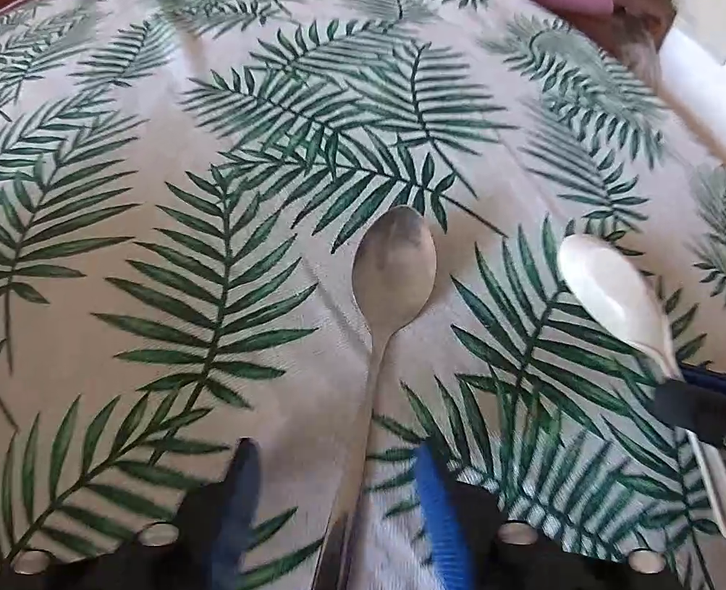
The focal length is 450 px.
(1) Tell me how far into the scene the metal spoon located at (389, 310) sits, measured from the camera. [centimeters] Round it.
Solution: 16
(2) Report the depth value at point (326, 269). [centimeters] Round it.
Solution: 16
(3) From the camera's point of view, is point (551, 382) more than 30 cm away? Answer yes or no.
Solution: no
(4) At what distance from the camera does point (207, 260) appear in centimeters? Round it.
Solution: 16
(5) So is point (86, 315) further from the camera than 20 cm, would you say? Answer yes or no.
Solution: no
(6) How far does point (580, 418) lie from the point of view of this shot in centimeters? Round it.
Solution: 14
